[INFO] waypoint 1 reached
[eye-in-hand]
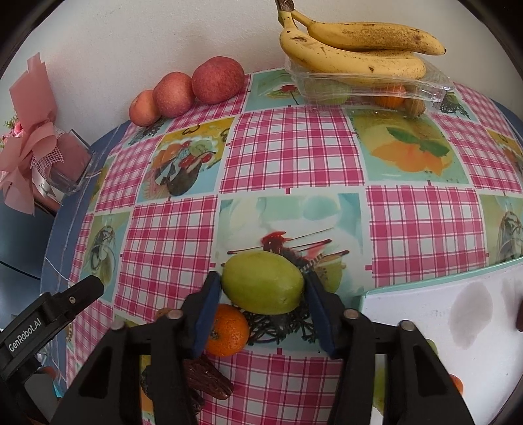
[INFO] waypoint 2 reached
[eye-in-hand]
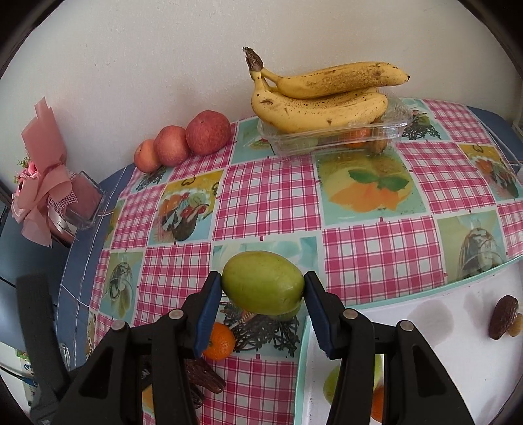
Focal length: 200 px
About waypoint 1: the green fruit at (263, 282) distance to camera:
10.4 cm
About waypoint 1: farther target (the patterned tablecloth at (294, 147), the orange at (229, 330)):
The patterned tablecloth
